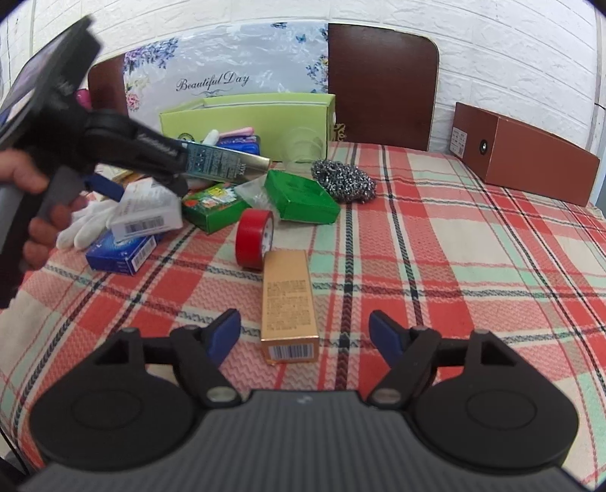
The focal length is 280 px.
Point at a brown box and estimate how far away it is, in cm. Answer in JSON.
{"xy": [527, 151], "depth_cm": 31.9}
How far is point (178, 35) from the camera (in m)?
0.447
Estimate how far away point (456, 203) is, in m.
0.320
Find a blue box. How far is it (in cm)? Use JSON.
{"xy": [121, 253], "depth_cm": 19.8}
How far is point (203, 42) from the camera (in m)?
0.439
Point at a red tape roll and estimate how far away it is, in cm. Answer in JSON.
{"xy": [254, 238], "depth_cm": 19.9}
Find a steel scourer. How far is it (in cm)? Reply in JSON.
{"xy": [343, 181], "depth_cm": 29.6}
